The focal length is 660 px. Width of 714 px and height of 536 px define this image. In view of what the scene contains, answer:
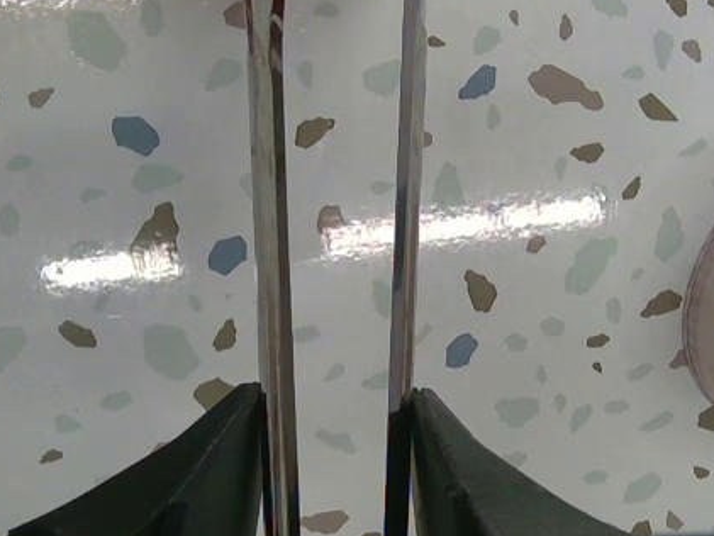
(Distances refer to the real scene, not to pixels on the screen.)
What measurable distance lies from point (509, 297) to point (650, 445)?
0.106 m

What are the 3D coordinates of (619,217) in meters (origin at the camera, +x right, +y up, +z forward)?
(0.105, 0.020, 0.261)

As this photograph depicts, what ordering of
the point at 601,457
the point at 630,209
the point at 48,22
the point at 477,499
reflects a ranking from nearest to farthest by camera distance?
1. the point at 477,499
2. the point at 48,22
3. the point at 630,209
4. the point at 601,457

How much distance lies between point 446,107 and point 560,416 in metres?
0.142

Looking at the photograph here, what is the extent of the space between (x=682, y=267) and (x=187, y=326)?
0.662 ft

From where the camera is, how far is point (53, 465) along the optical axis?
25.2cm

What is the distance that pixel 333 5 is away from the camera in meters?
0.222

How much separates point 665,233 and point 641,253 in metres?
0.013

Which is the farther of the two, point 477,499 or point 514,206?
point 514,206

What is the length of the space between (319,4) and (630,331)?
7.11 inches

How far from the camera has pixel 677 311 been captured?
27.8cm

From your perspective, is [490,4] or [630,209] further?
[630,209]

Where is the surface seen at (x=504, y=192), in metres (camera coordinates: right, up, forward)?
(0.056, 0.028, 0.250)

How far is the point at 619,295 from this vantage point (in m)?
0.271

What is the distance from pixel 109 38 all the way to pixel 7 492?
17.3cm

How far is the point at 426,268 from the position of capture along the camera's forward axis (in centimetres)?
25.4

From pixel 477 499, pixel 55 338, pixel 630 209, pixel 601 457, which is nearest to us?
pixel 477 499

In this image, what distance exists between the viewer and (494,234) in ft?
0.835

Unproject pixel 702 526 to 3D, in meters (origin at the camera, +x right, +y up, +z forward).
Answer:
(0.171, -0.127, 0.316)

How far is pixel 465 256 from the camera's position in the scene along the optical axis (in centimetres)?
25.5

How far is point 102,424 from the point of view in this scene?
0.824 ft

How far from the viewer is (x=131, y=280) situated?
237 mm

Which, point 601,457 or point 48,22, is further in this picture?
point 601,457
